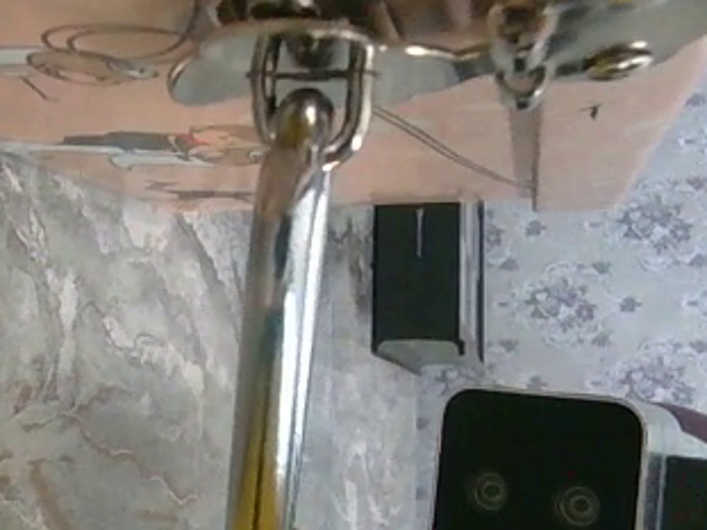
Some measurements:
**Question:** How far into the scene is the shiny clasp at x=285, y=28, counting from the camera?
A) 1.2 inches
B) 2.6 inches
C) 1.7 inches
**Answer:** B

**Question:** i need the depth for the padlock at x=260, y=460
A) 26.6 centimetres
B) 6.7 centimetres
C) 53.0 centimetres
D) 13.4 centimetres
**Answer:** B

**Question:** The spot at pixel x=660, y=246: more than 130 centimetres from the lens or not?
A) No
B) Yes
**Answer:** A

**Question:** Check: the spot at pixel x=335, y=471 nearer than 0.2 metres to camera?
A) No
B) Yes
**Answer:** A

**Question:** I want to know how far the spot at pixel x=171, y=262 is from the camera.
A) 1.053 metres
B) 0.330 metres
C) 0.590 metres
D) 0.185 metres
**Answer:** D

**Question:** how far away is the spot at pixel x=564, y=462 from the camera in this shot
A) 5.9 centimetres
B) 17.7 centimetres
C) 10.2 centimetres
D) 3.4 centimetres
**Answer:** B

